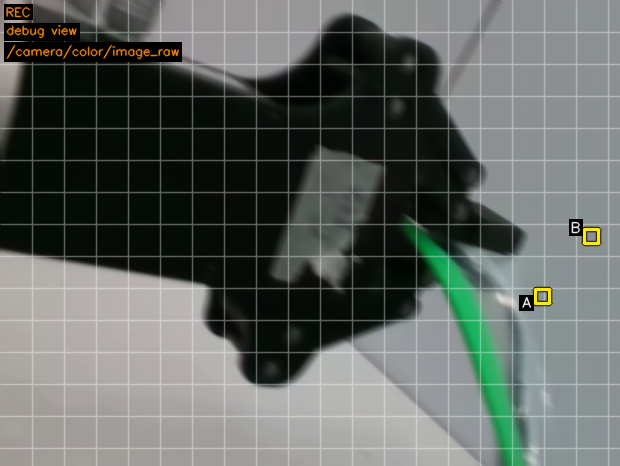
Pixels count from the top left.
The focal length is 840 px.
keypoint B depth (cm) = 45.8
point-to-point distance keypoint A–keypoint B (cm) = 4.5
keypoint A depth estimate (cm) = 47.7
